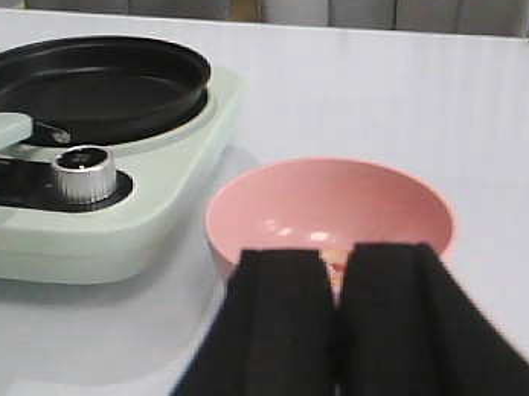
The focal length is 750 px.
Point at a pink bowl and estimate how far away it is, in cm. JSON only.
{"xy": [333, 204], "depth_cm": 44.2}
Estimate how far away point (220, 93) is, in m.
0.543
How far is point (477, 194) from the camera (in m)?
0.544
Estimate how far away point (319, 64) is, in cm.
79.4
